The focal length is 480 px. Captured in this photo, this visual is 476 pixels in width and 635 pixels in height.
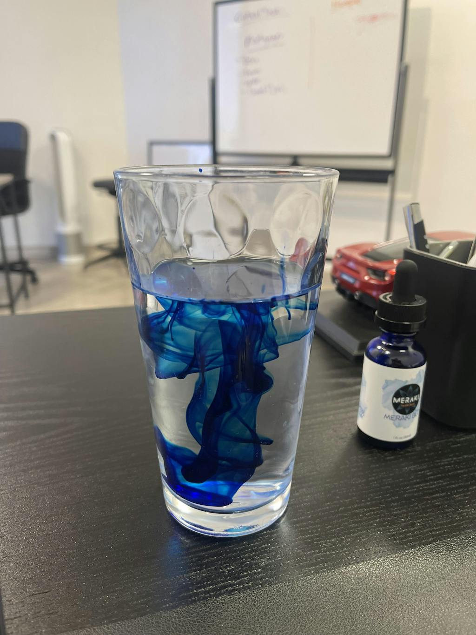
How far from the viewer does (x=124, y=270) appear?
2.54 metres

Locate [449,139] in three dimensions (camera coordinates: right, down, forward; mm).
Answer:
(793, -665, 1780)

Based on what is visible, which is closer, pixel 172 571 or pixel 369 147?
pixel 172 571

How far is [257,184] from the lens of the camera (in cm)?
21

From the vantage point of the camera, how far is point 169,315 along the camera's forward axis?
0.24 meters

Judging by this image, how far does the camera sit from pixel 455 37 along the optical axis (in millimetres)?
1693

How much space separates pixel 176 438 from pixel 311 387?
19cm

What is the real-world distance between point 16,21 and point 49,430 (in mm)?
2825

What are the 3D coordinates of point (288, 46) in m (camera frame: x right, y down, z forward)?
(0.20, -1.10, 1.93)

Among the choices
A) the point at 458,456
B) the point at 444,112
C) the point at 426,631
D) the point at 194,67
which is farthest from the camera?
the point at 194,67

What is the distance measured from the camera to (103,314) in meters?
0.60

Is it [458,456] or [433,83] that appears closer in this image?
[458,456]

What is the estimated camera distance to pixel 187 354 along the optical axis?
235mm

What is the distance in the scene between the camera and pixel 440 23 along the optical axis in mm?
1720

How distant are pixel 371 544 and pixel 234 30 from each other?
2275 millimetres

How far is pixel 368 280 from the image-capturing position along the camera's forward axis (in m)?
0.53

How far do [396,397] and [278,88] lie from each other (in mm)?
1992

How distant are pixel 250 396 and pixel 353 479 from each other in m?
0.11

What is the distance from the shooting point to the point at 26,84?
256cm

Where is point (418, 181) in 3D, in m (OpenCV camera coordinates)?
(0.73, -0.55, 1.93)

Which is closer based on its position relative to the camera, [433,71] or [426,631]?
[426,631]

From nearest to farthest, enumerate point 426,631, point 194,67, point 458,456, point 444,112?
point 426,631
point 458,456
point 444,112
point 194,67

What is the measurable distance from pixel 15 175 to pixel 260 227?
2240 mm
